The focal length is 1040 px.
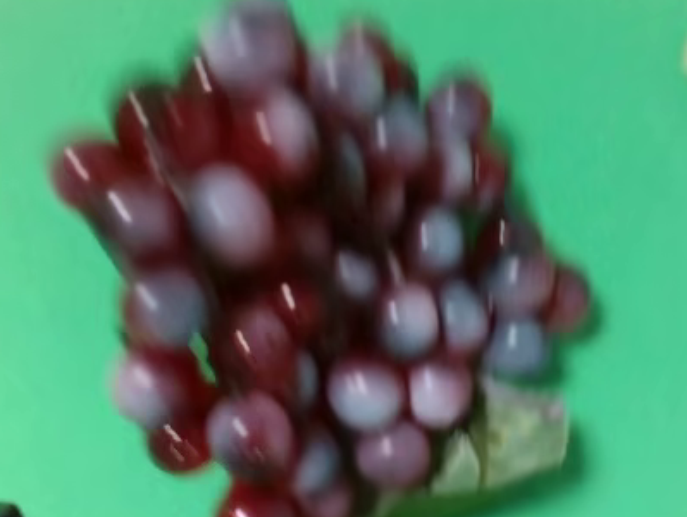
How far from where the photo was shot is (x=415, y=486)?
21.4 cm

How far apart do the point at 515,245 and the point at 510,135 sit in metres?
0.04

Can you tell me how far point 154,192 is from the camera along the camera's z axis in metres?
0.18

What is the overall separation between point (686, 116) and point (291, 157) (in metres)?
0.11

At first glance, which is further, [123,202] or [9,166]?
[9,166]

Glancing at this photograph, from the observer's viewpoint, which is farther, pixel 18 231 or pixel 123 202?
pixel 18 231

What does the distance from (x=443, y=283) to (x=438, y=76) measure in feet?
0.20

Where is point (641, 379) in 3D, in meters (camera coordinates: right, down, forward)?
(0.070, 0.028, 0.242)

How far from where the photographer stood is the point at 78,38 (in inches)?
10.03

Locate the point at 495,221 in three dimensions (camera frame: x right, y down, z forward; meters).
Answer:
(0.032, -0.008, 0.223)

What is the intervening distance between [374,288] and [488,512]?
2.69 inches

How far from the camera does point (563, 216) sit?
0.25 meters

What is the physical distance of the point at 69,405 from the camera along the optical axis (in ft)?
0.81

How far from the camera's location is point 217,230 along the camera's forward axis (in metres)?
0.18

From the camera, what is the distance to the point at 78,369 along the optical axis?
247 millimetres

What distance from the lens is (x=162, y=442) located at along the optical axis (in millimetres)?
202

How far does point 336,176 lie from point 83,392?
8.9 centimetres

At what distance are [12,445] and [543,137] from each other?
143mm

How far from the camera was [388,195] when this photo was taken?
20.5cm

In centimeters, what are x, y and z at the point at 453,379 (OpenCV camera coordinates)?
(2.2, 2.4, 20.7)
